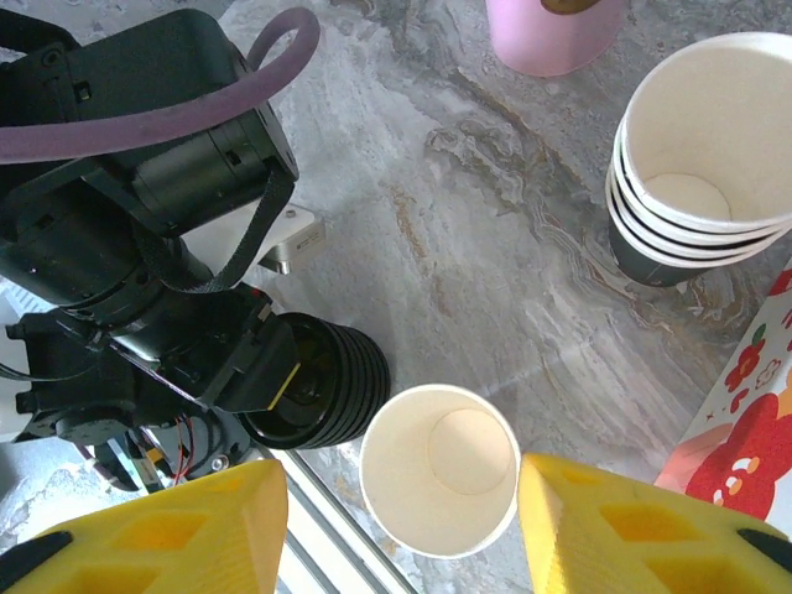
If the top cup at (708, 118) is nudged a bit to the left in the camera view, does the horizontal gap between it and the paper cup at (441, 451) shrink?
yes
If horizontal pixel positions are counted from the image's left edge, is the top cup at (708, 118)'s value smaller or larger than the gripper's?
larger
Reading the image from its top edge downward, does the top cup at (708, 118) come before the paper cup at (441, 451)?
yes
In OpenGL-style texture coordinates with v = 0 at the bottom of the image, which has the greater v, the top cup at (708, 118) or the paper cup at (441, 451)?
the top cup
